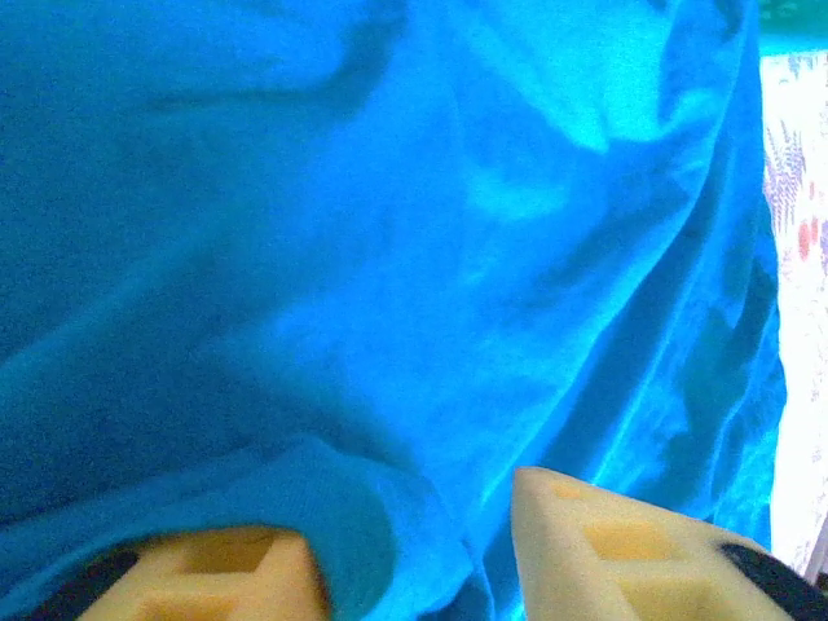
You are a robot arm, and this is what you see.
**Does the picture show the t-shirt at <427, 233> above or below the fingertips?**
above

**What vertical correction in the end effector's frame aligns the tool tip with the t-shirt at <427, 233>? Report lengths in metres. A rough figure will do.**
up: 0.03 m

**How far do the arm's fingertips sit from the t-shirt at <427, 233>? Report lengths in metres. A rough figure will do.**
approx. 0.08 m

